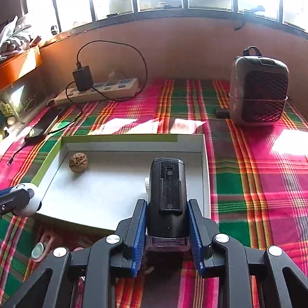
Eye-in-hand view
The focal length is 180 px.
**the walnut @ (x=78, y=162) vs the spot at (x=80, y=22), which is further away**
Probably the spot at (x=80, y=22).

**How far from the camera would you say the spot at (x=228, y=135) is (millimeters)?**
290 mm or so.

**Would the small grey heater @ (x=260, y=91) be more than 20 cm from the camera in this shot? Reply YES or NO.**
YES

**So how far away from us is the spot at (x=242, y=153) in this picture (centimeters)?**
The spot at (x=242, y=153) sits about 25.5 cm away.

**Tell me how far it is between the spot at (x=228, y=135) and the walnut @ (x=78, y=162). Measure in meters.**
It comes to 0.249 m.

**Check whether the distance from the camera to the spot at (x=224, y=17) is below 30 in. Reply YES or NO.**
YES

